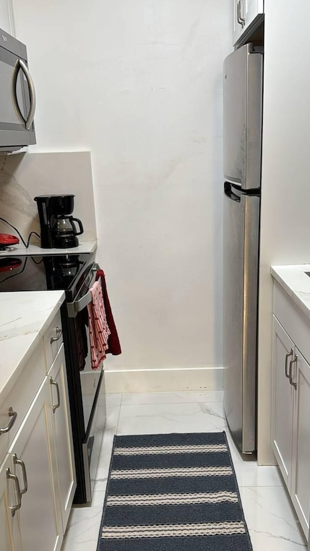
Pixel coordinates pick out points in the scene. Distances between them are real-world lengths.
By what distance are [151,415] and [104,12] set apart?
2.00 metres

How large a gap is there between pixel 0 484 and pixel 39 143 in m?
2.12

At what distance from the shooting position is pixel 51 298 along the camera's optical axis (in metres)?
1.90

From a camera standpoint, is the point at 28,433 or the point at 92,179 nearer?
the point at 28,433

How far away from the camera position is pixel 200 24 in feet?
9.37

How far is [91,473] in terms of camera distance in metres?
2.32

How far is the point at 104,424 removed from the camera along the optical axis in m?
2.88

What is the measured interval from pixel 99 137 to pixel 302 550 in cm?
209

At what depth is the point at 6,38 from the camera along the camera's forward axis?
2351mm

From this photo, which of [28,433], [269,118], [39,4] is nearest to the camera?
[28,433]

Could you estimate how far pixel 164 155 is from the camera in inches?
118

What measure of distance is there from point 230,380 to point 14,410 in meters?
1.52

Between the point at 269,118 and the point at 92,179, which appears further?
the point at 92,179

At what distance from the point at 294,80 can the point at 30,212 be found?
1.48 m

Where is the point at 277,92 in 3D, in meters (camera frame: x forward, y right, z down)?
(2.14, 0.44, -0.66)

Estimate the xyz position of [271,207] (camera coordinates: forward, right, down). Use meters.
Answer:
(2.23, 0.45, -0.26)

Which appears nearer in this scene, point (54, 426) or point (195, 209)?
point (54, 426)

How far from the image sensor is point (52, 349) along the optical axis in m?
1.87

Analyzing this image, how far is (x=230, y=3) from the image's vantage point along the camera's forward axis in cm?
282

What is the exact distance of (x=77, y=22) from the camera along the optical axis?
286 cm

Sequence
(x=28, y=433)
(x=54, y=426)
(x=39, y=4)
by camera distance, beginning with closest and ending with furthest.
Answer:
(x=28, y=433)
(x=54, y=426)
(x=39, y=4)

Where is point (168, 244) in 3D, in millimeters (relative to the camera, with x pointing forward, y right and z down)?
(3089, 72, -164)

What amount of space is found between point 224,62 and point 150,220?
2.81ft
